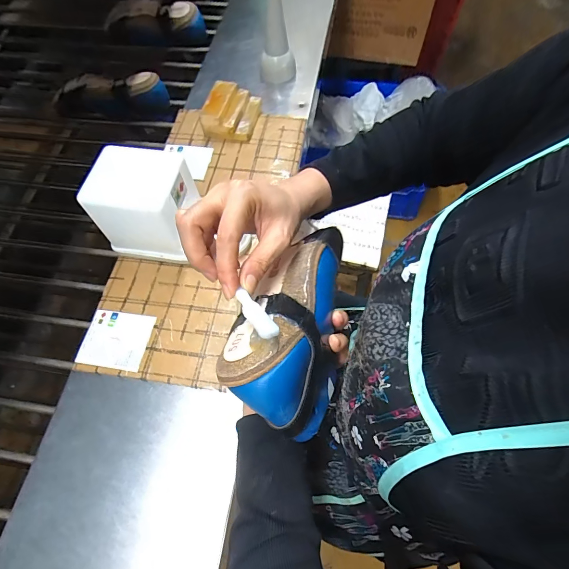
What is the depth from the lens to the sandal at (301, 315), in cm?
28.3
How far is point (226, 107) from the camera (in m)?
0.540
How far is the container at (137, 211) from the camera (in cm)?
44.4
